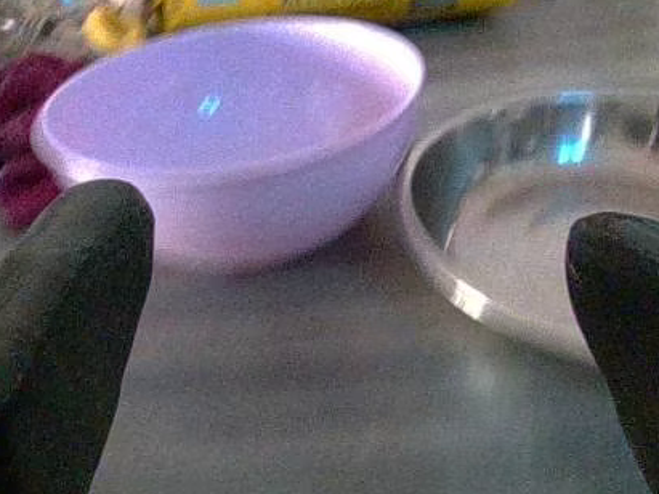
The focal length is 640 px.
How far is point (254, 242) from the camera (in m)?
0.208
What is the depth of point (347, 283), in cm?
23.1
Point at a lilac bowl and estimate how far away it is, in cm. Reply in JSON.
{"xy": [230, 130], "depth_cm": 28.4}
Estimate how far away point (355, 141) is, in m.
0.189
